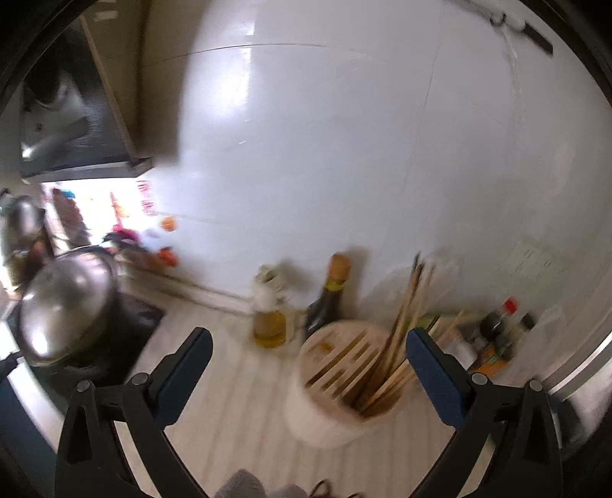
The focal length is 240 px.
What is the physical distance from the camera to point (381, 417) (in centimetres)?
20.2

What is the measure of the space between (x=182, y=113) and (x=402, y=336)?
1.448 feet

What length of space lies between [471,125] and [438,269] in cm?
25.1

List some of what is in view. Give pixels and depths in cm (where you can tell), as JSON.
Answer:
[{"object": "steel pot lid", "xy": [65, 302]}, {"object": "oil bottle", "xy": [270, 310], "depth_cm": 38.9}, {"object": "round whitish utensil holder", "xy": [337, 398], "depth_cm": 21.8}, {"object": "dark sauce bottle", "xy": [329, 298], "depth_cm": 37.9}]

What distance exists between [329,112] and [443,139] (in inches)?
6.22

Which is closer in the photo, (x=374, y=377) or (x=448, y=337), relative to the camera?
(x=374, y=377)

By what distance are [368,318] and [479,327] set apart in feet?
0.844

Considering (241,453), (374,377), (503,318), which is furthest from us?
(503,318)

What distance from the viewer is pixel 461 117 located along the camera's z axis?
22.3cm

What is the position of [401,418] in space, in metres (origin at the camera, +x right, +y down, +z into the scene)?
(0.184, 0.316, 0.361)

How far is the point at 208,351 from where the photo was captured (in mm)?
106

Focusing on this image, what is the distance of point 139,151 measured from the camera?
31.5 centimetres

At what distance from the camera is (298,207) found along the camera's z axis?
354 millimetres

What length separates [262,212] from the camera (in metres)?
0.369

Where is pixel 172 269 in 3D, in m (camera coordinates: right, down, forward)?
(-0.327, 0.023, 0.495)

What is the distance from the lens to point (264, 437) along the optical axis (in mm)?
313

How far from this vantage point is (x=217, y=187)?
351 mm

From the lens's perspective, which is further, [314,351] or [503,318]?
[503,318]
